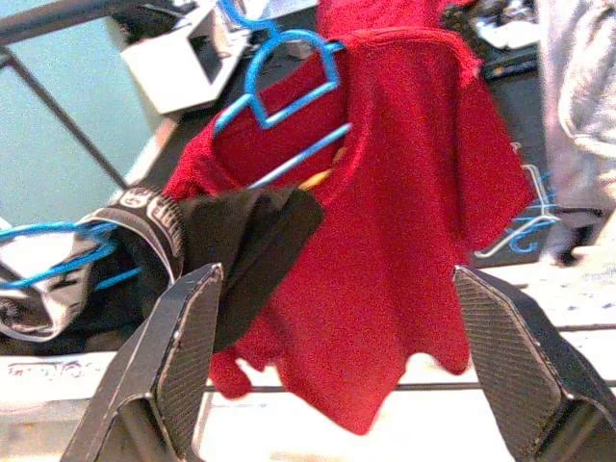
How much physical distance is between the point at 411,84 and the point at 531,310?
31.1 centimetres

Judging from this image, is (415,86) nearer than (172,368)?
No

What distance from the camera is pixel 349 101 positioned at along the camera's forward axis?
356mm

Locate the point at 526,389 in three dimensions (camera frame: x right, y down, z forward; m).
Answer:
(0.044, 0.033, 0.077)

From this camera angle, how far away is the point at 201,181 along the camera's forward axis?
0.34 metres

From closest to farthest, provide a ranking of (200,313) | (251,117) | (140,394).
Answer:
(140,394) < (200,313) < (251,117)

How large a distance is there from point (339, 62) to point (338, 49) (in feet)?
0.04

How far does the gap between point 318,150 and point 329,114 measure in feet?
0.12

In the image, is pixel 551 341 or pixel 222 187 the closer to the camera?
pixel 551 341

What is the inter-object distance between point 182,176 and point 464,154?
283mm

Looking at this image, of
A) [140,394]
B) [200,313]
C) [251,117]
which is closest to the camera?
[140,394]

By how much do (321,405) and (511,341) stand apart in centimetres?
59.1

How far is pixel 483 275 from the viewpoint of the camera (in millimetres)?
100

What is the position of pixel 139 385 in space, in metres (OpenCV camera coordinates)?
(-0.030, 0.028, 0.068)

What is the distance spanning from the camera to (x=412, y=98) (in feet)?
1.18

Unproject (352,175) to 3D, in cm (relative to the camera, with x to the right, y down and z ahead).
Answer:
(4.4, -4.8, 37.6)

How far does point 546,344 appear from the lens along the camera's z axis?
75mm

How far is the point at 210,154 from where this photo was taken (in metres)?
0.34

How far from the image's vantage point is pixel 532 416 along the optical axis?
7.6 cm

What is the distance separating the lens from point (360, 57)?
1.097 ft

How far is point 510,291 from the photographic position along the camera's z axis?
0.296 ft

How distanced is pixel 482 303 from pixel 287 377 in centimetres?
50.0

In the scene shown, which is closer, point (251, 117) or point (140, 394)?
point (140, 394)
